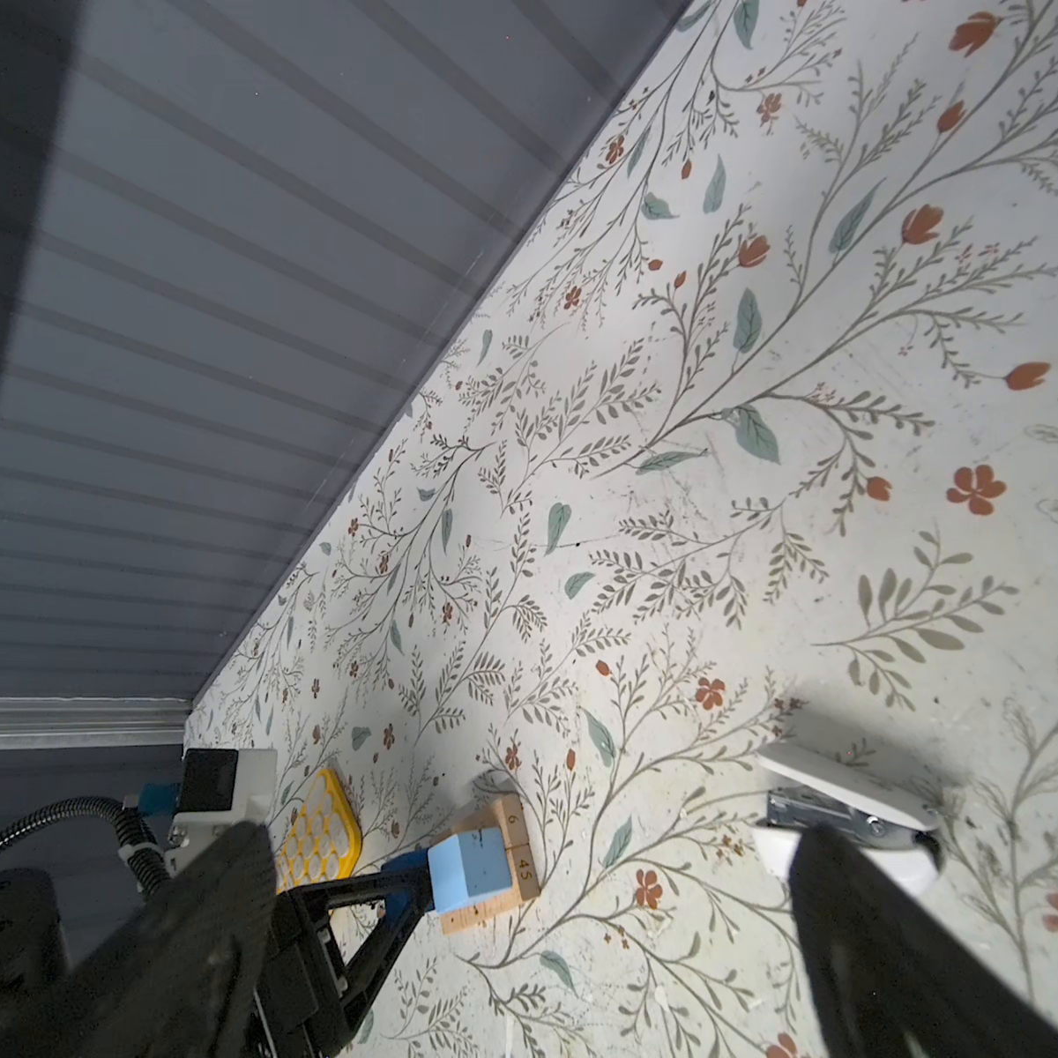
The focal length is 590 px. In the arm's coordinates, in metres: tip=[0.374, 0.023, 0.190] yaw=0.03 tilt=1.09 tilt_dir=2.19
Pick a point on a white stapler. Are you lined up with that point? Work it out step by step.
White stapler: pixel (842, 799)
Where the gripper would land if it went straight down: (872, 800)
Gap right in the picture ≈ -0.009 m
Gap up in the picture ≈ 0.000 m
Picture right, in the arm's axes = (cos(yaw), sin(yaw)) = (cos(0.03), sin(0.03)) = (1.000, 0.030)
Picture up, in the arm's axes = (-sin(yaw), cos(yaw)) = (-0.030, 1.000)
Move = gap right × picture right + gap up × picture up = -0.009 × (1.000, 0.030) + 0.000 × (-0.030, 1.000) = (-0.009, 0.000) m
New position = tip + move = (0.374, 0.023) + (-0.009, 0.000) = (0.365, 0.023) m
Distance to move = √((-0.009)² + 0.000²) = 0.009 m
Lined up (within 0.02 m)? 0.009 < 0.02, so yes
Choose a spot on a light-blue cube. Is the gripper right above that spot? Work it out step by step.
Light-blue cube: pixel (466, 861)
Where the gripper would land if it went straight down: (872, 800)
Gap right in the picture ≈ -0.198 m
Gap up in the picture ≈ -0.033 m
Picture right, in the arm's axes = (cos(yaw), sin(yaw)) = (cos(0.03), sin(0.03)) = (1.000, 0.030)
Picture up, in the arm's axes = (-sin(yaw), cos(yaw)) = (-0.030, 1.000)
Move = gap right × picture right + gap up × picture up = -0.198 × (1.000, 0.030) + (-0.033) × (-0.030, 1.000) = (-0.197, -0.039) m
New position = tip + move = (0.374, 0.023) + (-0.197, -0.039) = (0.177, -0.016) m
Distance to move = √((-0.197)² + (-0.039)²) = 0.201 m
Lined up (within 0.02 m)? 0.201 ≥ 0.02, so no
